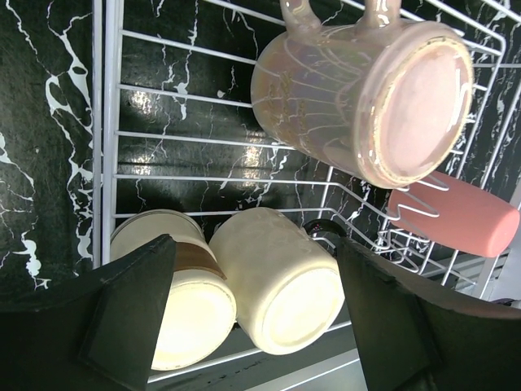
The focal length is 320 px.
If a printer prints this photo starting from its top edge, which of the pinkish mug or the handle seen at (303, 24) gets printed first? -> the handle
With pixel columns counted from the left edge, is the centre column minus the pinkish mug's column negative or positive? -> negative
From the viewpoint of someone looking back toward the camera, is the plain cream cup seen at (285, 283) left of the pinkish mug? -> no
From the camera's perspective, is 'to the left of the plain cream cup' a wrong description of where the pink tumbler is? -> yes
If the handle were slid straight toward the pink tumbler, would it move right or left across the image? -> right
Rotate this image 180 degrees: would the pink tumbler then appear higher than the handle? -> yes
